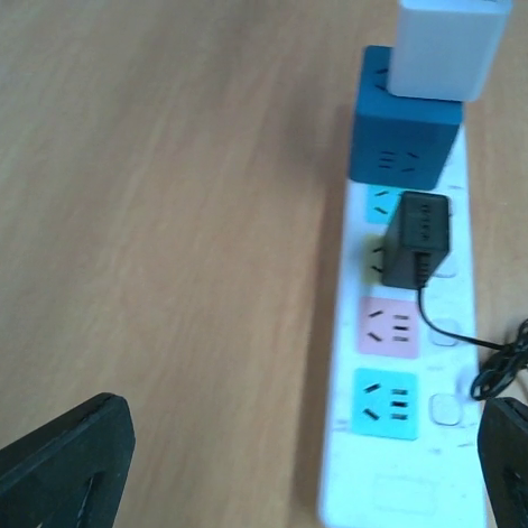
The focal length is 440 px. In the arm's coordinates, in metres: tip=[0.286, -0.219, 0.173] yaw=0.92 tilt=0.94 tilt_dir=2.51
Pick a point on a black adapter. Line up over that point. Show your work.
Black adapter: at (415, 246)
Going straight down, the gripper lands at: (316, 466)
Gap right in the picture ≈ 0.049 m
Gap up in the picture ≈ 0.095 m
Picture right, in the arm's axes = (cos(yaw), sin(yaw)) = (cos(0.92), sin(0.92)) = (0.606, 0.796)
Picture up, in the arm's axes = (-sin(yaw), cos(yaw)) = (-0.796, 0.606)
Move = gap right × picture right + gap up × picture up = 0.049 × (0.606, 0.796) + 0.095 × (-0.796, 0.606) = (-0.046, 0.097) m
Goal = tip + move = (0.286, -0.219) + (-0.046, 0.097) = (0.240, -0.122) m
Distance to move = √((-0.046)² + 0.097²) = 0.107 m
Lined up to begin with (within 0.02 m)? 0.107 ≥ 0.02, so no
